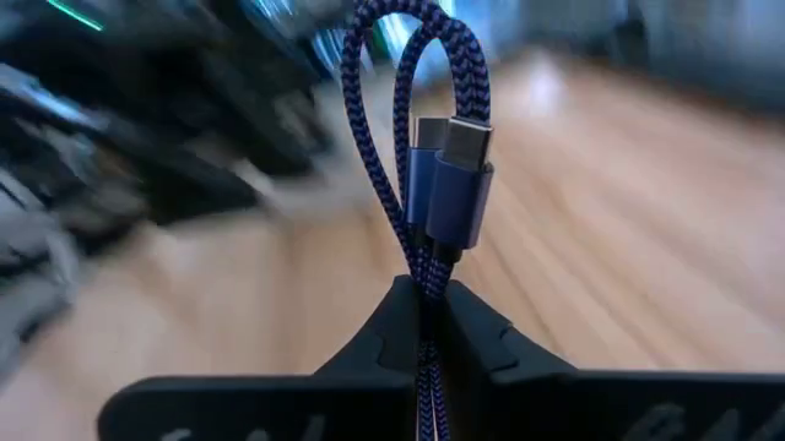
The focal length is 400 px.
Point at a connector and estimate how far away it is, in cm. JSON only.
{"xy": [464, 170], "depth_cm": 7.7}
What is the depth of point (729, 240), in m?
0.226
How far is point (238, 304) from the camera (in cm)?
35.0
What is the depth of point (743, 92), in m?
0.310
